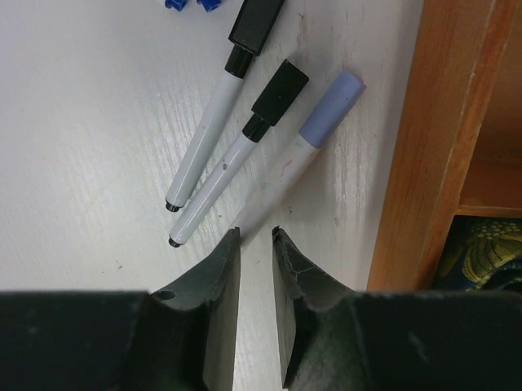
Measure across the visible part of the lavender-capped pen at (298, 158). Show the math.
True span: about 1.2 cm
Opposite edges: (286, 149), (307, 165)
Apparent span = sqrt((307 - 286)^2 + (165 - 149)^2) = 26 px
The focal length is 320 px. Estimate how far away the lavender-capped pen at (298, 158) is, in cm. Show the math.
Depth = focal length * true span / apparent span = 320 * 1.2 / 26 = 14.8 cm
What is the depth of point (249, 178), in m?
0.153
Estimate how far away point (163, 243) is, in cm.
17.4
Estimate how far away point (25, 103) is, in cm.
14.8
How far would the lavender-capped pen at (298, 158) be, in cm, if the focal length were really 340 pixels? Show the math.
Depth = focal length * true span / apparent span = 340 * 1.2 / 26 = 15.7 cm
